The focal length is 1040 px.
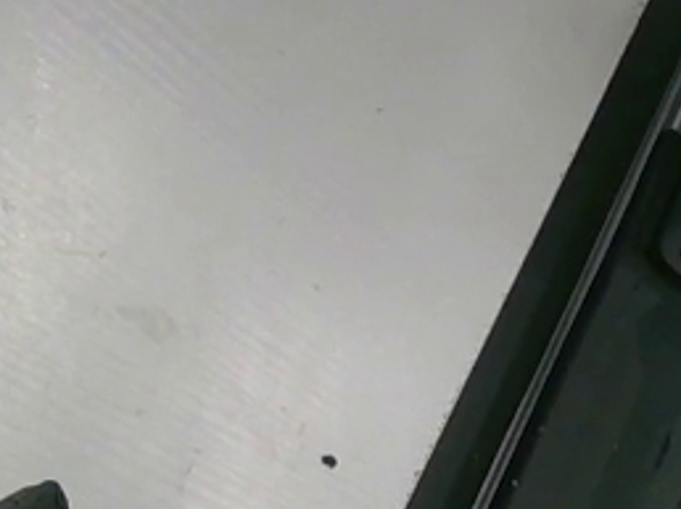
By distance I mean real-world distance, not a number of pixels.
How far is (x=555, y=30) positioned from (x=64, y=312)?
239 mm

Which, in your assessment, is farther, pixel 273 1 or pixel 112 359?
pixel 273 1

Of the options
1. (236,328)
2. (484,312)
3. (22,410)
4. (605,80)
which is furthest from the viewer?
(605,80)

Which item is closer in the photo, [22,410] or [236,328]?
[22,410]

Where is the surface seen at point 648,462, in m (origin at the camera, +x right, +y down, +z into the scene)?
(0.131, 0.089, 0.429)

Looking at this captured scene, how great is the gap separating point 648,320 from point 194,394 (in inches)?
8.10

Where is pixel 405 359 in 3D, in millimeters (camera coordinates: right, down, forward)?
(24, 40, 385)

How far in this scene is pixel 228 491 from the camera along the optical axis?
345 millimetres

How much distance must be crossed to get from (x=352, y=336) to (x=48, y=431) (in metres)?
0.113

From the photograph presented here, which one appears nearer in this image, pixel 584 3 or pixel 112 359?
pixel 112 359

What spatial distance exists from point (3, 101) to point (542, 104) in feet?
0.704

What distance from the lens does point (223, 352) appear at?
1.156 feet

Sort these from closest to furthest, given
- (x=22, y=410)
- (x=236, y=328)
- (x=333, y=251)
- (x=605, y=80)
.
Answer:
1. (x=22, y=410)
2. (x=236, y=328)
3. (x=333, y=251)
4. (x=605, y=80)

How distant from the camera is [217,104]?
1.206 ft

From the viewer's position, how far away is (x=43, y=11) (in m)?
0.345

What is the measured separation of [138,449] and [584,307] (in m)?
0.201

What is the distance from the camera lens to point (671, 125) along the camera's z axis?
46.6 centimetres

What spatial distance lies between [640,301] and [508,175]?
82 mm

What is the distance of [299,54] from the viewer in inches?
15.21

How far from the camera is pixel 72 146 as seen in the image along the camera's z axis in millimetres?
341

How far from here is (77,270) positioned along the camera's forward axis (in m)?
0.335

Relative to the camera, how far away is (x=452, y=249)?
0.404 m

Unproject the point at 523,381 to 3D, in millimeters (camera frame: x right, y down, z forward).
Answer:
(75, 52, 415)
